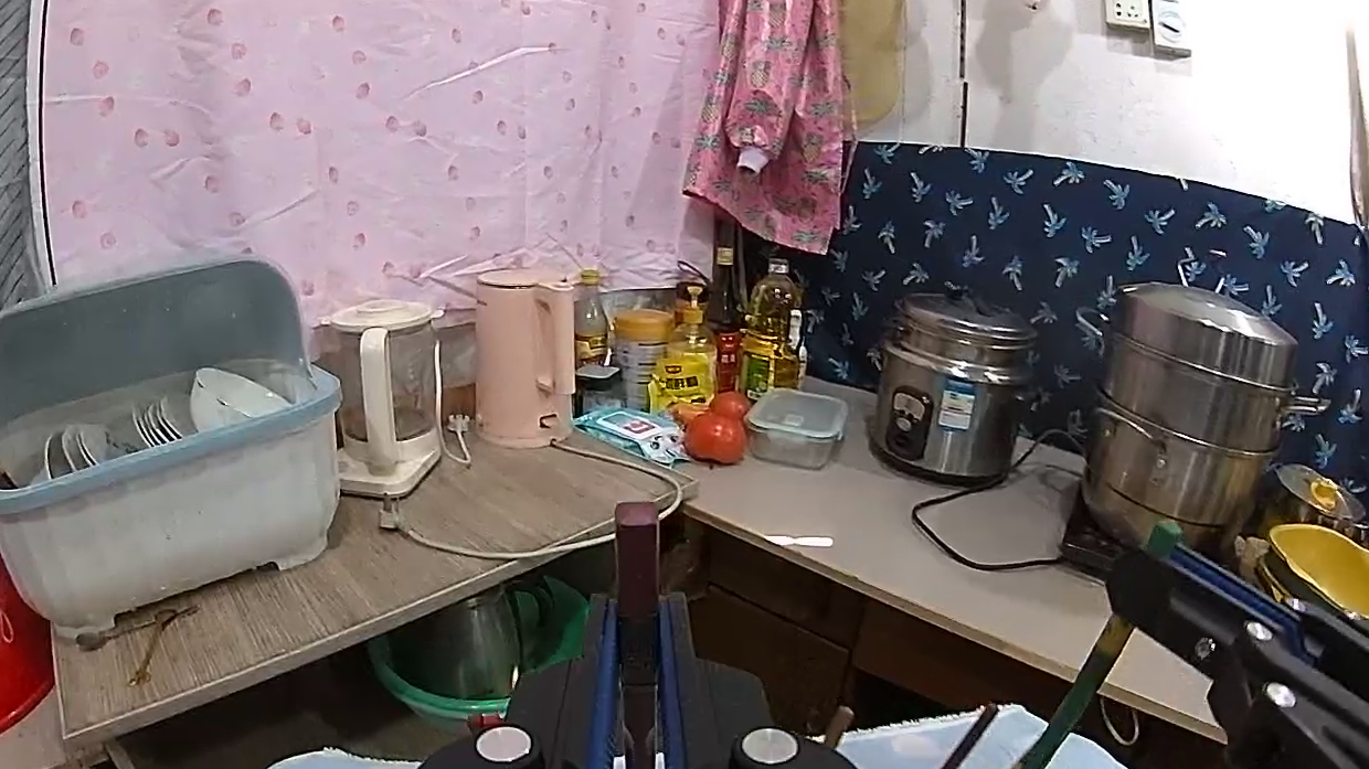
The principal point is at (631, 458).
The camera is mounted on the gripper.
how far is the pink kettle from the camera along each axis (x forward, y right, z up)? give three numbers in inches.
(35.7, -6.1, 6.8)
